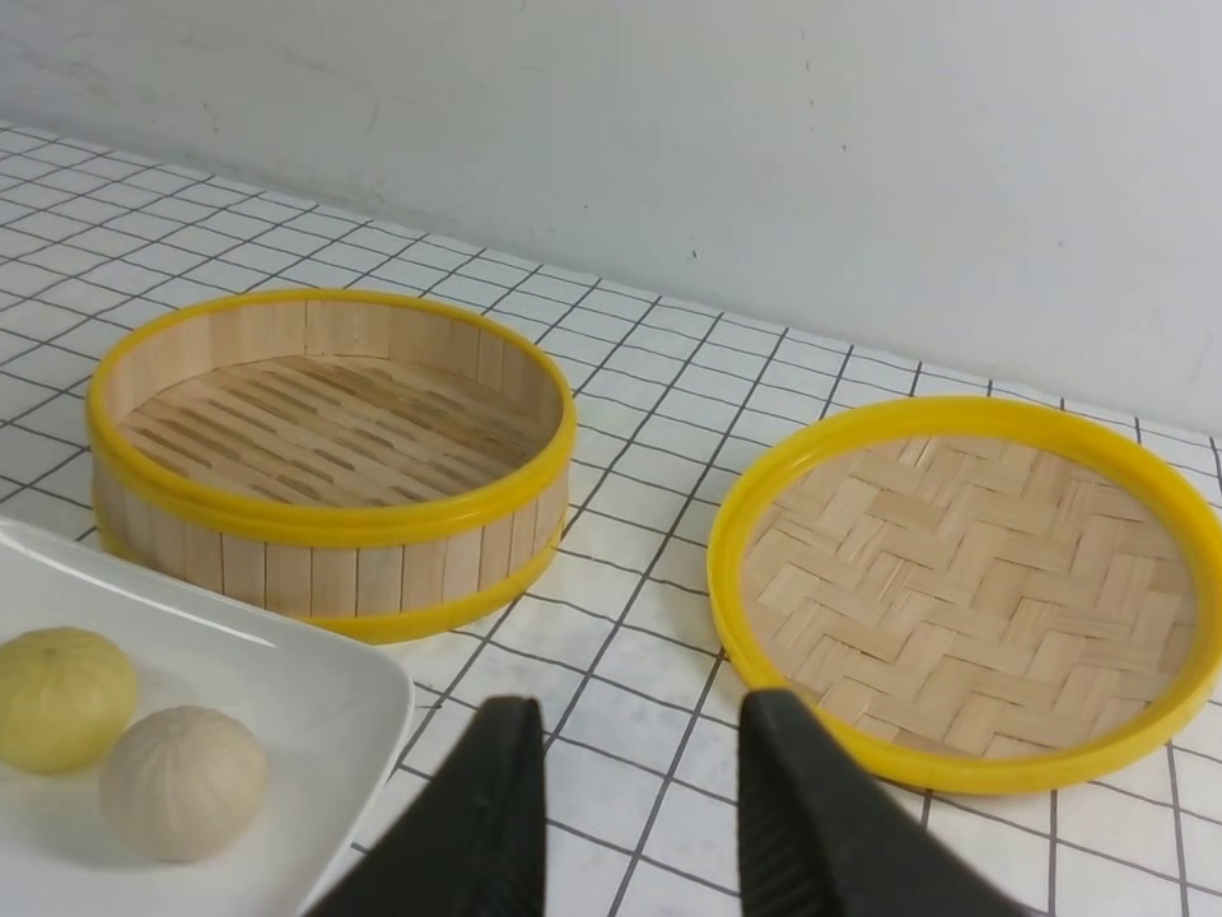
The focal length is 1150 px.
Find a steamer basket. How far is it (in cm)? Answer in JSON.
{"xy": [334, 424], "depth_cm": 59.6}
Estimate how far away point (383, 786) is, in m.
0.428
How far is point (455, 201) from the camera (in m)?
0.906
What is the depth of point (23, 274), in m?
0.768
